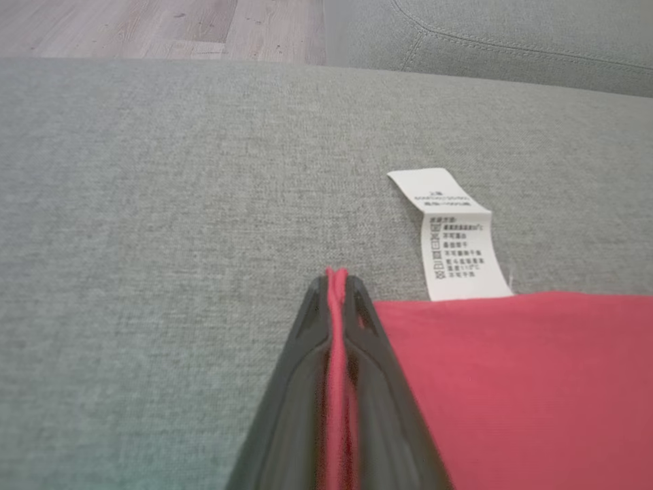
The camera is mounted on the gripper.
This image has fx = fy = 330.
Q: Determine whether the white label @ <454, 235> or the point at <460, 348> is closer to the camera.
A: point at <460, 348>
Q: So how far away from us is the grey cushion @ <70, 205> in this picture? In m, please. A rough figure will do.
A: 0.11
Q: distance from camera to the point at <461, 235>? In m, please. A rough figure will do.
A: 0.11
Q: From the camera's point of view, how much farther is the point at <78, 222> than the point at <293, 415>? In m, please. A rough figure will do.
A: 0.05
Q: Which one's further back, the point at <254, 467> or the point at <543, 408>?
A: point at <543, 408>
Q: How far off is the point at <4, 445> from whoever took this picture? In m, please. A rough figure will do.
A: 0.07
